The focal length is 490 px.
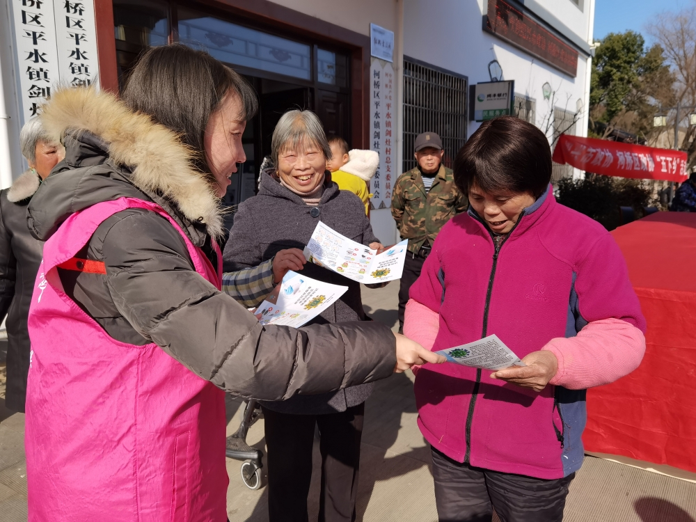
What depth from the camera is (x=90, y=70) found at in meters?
4.04

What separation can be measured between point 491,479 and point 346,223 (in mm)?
1099

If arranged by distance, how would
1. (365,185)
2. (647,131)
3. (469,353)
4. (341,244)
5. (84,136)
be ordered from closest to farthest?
(84,136)
(469,353)
(341,244)
(365,185)
(647,131)

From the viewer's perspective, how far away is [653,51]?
22625 mm

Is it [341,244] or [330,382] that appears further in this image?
[341,244]

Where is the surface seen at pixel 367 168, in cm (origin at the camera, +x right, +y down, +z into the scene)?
(17, -80, 427)

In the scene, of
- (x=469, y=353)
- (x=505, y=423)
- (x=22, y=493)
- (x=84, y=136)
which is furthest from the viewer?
(x=22, y=493)

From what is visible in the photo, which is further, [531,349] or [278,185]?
[278,185]

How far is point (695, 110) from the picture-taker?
725 inches

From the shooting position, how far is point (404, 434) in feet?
10.3

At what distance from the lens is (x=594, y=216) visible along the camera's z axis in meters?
9.96

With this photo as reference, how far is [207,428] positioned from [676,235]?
3.87 meters

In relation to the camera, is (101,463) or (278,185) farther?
(278,185)

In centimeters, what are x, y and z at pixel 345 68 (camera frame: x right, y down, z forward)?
(-4, -285, 732)

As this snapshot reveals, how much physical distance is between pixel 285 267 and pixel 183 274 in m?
0.90

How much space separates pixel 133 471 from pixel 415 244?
3704 millimetres

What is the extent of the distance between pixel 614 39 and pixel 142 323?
91.9 ft

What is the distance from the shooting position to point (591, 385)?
129 centimetres

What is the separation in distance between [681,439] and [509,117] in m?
2.04

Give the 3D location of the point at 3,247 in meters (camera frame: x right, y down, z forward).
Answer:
(-1.69, -0.07, 2.42)

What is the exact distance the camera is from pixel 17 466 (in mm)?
2734

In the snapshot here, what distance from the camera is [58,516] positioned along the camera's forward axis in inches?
41.6

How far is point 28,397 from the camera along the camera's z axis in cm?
113
